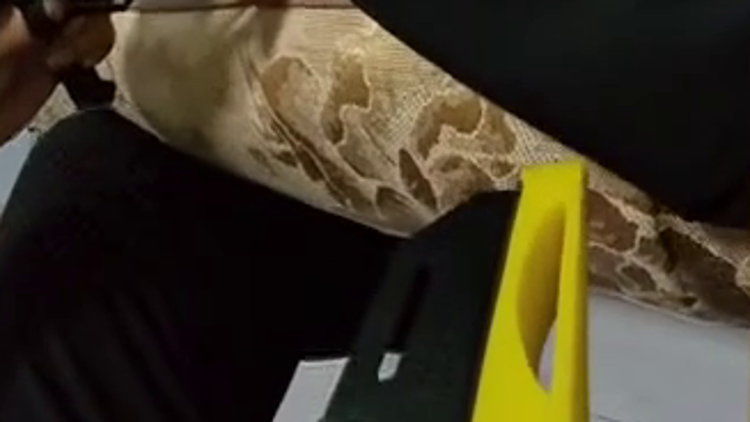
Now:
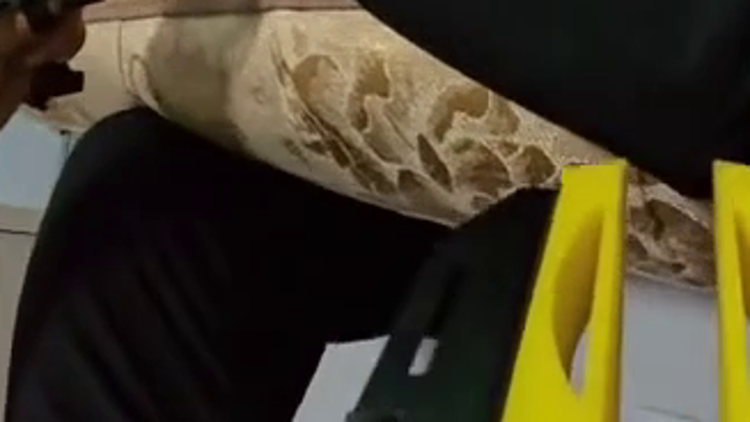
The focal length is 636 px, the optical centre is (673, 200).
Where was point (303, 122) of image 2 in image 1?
[272, 131]
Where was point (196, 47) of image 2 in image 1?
[158, 42]
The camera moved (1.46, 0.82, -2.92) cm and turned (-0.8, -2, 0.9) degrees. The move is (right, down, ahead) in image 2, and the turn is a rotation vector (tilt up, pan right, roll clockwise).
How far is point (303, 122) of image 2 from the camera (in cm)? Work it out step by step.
Match in image 1: (272, 131)
Lens distortion: too large to triangulate
Depth: about 31.5 cm
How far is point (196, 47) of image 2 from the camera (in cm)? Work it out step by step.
Match in image 1: (158, 42)
Lens distortion: too large to triangulate
Depth: about 33.2 cm
